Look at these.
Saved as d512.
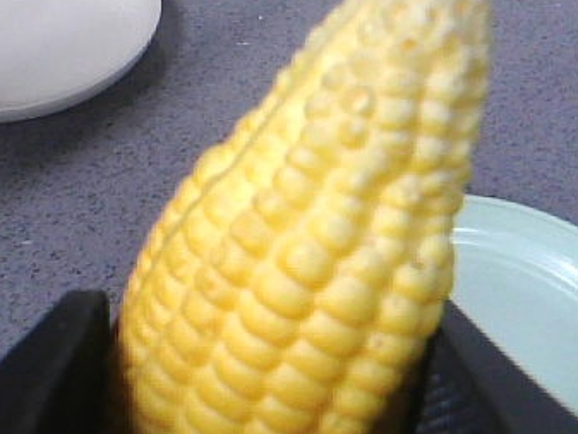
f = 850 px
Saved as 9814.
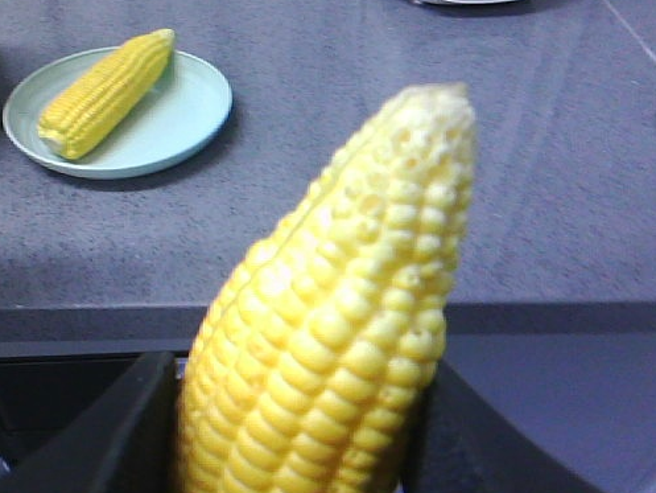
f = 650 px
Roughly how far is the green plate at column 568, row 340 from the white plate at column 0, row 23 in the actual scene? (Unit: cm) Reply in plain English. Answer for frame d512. That's roughly 42.1 cm.
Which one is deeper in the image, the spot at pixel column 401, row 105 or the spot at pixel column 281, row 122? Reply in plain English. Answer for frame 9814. Looks like the spot at pixel column 281, row 122.
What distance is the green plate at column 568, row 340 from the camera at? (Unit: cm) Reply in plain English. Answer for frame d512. 40.3 cm.
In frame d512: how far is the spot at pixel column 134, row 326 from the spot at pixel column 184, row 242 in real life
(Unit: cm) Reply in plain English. Best guess: 1.3 cm.
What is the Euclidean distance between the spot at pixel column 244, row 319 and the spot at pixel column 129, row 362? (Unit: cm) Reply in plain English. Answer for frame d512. It's about 1.8 cm.
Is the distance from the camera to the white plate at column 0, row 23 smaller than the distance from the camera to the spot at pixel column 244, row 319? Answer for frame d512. No.
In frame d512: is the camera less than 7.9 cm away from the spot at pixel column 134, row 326 No.
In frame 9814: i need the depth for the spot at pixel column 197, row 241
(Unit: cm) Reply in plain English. About 49.4 cm.
